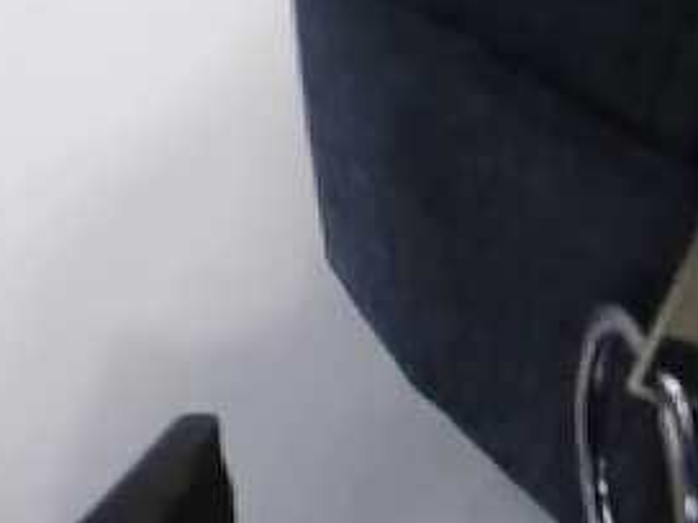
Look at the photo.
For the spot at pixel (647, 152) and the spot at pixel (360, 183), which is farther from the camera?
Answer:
spot at pixel (360, 183)
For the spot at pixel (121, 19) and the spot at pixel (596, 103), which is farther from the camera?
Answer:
spot at pixel (121, 19)
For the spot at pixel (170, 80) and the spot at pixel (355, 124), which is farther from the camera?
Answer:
spot at pixel (170, 80)
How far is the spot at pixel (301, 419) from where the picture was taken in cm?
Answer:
18.7
